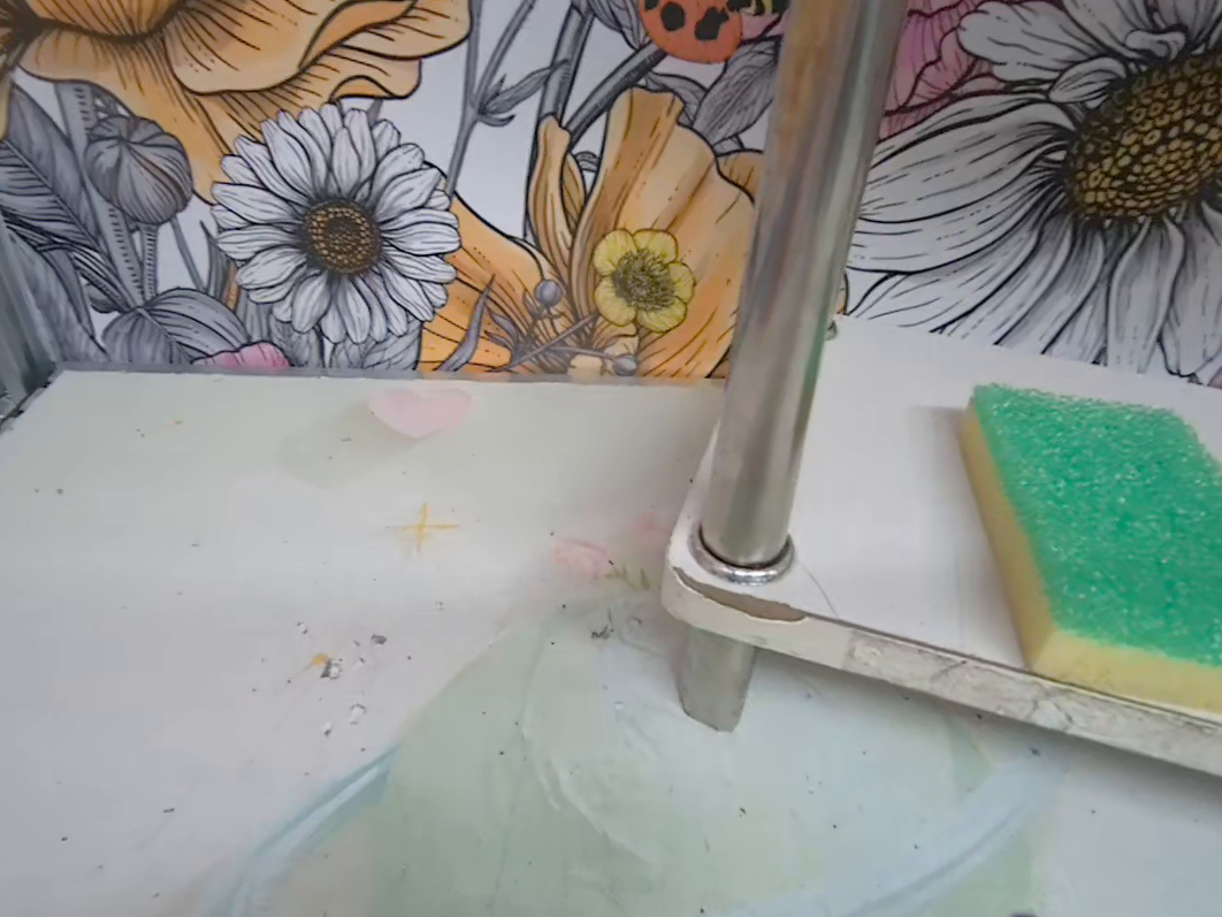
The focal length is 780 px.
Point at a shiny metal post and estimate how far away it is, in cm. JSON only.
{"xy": [853, 71], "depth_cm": 14.7}
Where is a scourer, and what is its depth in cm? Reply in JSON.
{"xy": [1160, 598], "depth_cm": 19.1}
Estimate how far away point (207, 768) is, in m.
0.237
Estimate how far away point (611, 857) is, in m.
0.224
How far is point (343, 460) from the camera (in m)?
0.364
